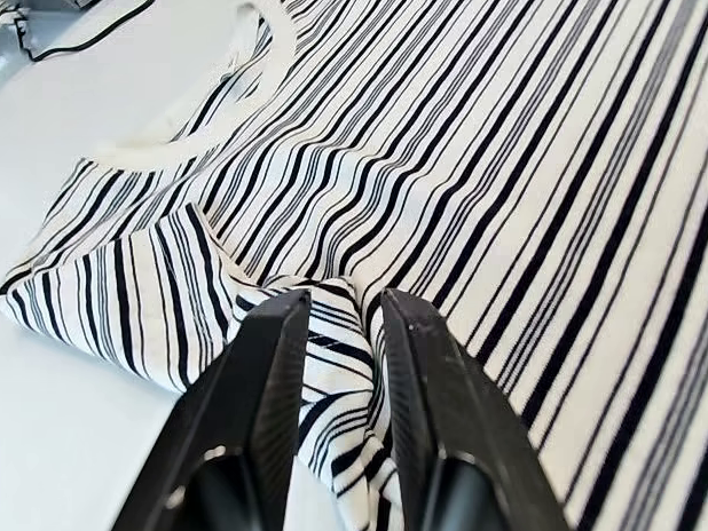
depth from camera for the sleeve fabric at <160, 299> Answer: 147 mm
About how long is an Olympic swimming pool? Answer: 50 metres
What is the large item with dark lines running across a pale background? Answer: It is a striped shirt.
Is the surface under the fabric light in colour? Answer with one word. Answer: Yes
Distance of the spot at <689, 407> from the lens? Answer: 87 mm
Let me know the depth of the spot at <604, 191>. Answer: 131 mm
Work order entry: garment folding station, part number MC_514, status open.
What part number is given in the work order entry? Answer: MC_514
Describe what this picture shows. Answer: A black two-fingered gripper is at a bunched-up part of a white shirt with dark stripes, which lies on a white surface.
